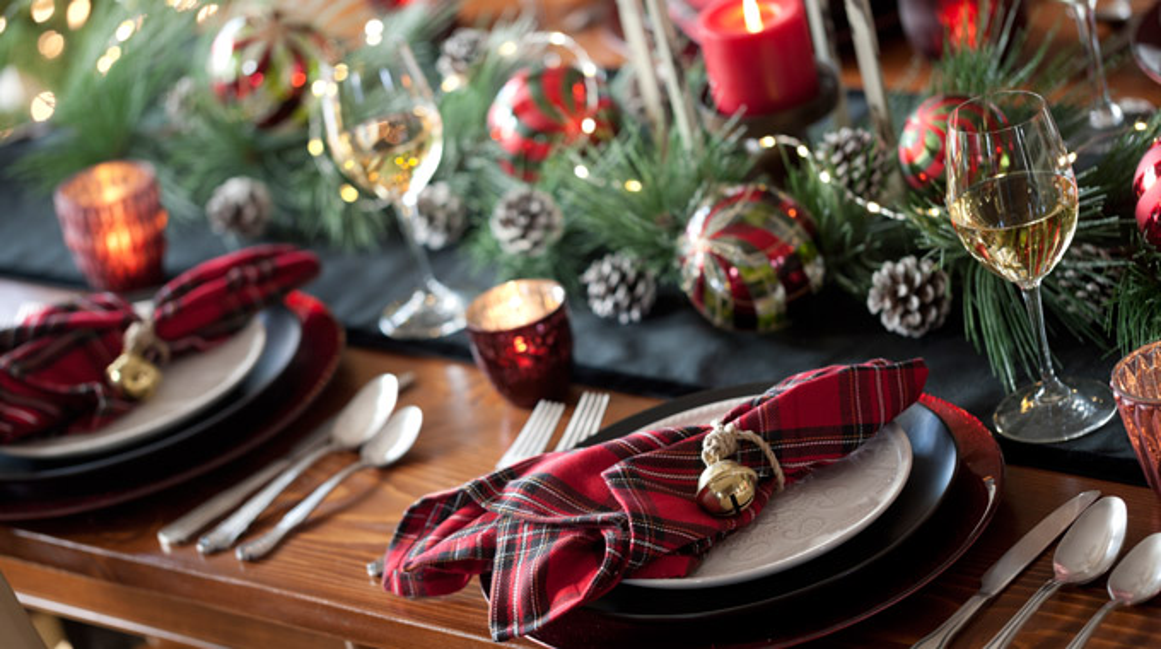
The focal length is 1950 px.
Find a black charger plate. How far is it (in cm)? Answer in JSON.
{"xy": [815, 569], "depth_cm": 109.3}
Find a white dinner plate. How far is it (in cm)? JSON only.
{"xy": [801, 509], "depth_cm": 114.3}
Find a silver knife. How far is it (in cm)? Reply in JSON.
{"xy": [250, 485], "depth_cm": 138.0}
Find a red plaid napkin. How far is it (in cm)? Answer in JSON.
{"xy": [625, 502], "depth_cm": 112.7}
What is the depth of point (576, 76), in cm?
166.8
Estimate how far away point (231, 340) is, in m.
1.531
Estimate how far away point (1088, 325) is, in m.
1.290
